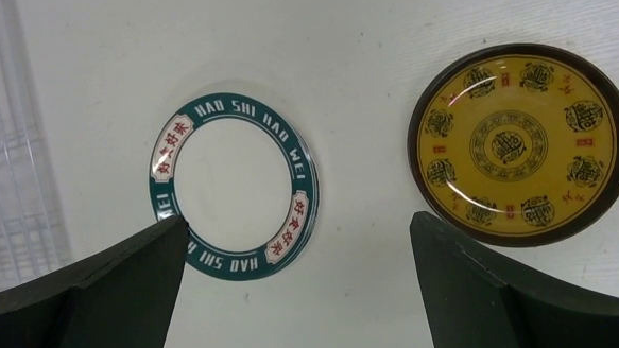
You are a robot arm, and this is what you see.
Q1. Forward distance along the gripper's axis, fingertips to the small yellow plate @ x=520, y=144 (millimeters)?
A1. About 135 mm along the axis.

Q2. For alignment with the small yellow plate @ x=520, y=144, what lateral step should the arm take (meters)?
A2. Looks like 0.164 m to the right.

